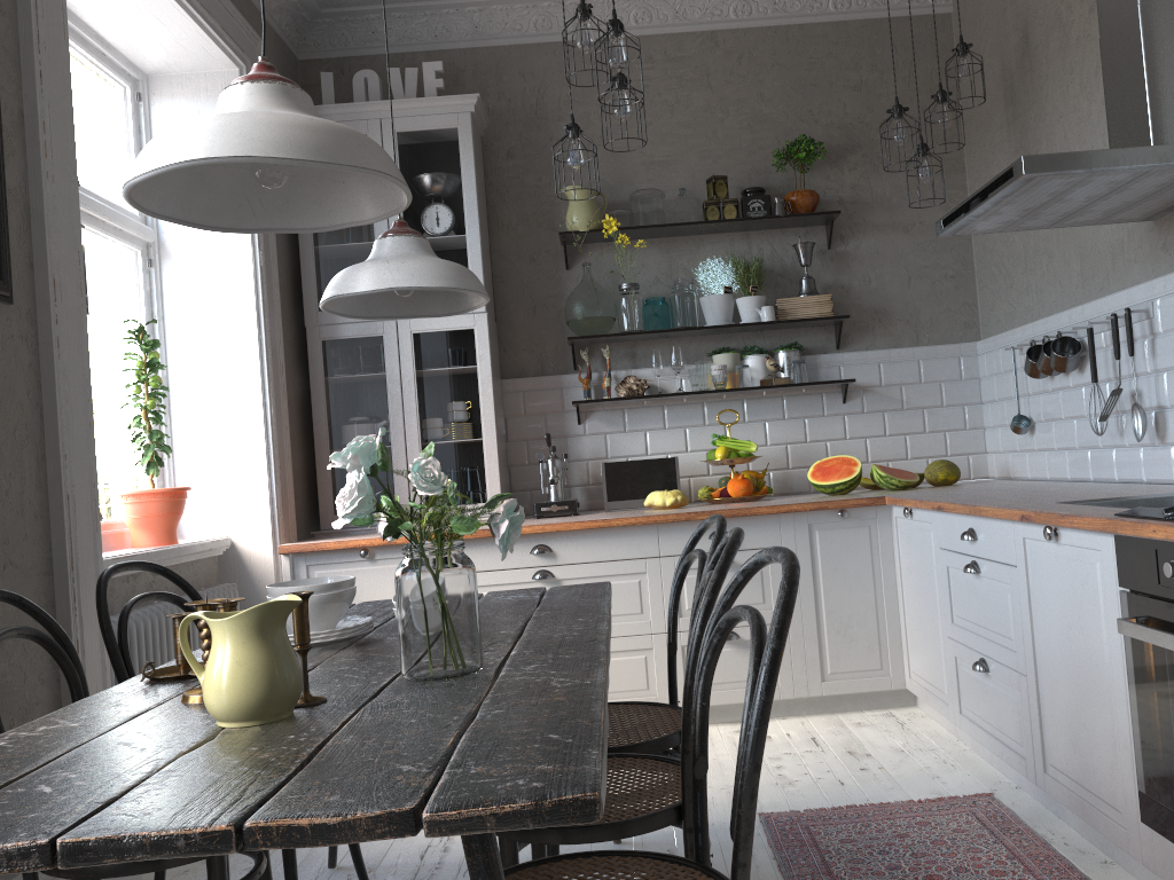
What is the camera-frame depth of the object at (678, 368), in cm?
471.5
